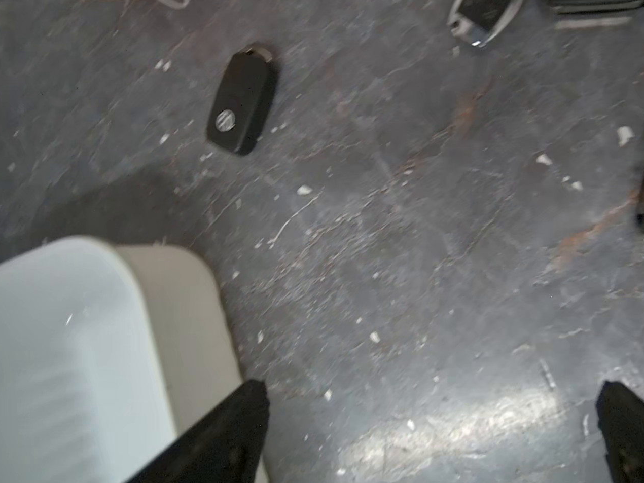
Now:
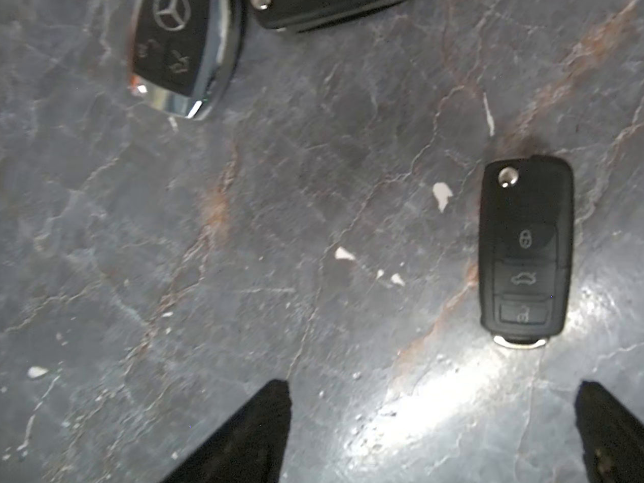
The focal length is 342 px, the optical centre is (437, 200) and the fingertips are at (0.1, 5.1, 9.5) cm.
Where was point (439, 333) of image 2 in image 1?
[598, 232]
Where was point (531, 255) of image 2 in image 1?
out of view
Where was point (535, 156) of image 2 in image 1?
out of view
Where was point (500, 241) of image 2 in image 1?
out of view
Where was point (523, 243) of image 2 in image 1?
out of view
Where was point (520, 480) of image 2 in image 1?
[634, 366]
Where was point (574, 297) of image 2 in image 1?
out of view
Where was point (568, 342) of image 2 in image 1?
out of view
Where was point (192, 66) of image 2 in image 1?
[497, 16]
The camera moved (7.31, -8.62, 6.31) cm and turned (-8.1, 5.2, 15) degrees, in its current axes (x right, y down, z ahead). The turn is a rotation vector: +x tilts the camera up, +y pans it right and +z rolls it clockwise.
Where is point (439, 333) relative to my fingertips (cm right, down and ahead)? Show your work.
Match in image 1: (598, 232)
Lens distortion: small
With the camera's turn undone = (598, 232) rotated by (8.1, -5.2, -15) degrees = (559, 146)
Parallax in y = 146 - 333 = -187 px
Pixels from centre = 146 - 200 = -54 px
Depth = (focal length × move down - pixels from centre × move ahead) / parallax = (342 × (-8.62) - (-54) × 6.31) / (-187) = (-2948.04 - (-340.74)) / (-187) = -2607.3 / (-187) = 13.9 cm
Right of the camera ≈ 0.1 cm
Down from the camera ≈ 5.1 cm
From the fingertips = (right, down, depth) - fingertips = (0.1, 5.1, 13.9) - (0.1, 5.1, 9.5) = (0.0, 0.0, 4.4) cm
Between the fingers? no
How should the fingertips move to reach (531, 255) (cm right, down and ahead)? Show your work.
Match in image 1: out of view, so can't triangulate
Depth ≈ 11.9 cm
Right of the camera = (x - centre x) × depth / focal length = (531 - 437) × 11.9 / 342 = 3.3 cm
Down from the camera = (y - centre y) × depth / focal length = (255 - 200) × 11.9 / 342 = 1.9 cm
From the fingertips = (right, down, depth) - fingertips = (3.3, 1.9, 11.9) - (0.1, 5.1, 9.5) = (3.2, -3.2, 2.4) cm
Between the fingers? no
